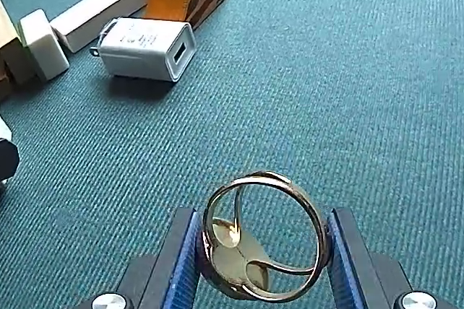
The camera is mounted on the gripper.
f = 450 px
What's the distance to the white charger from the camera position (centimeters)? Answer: Estimated at 21.3 centimetres.
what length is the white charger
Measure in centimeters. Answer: I'd put the white charger at 5.3 centimetres.
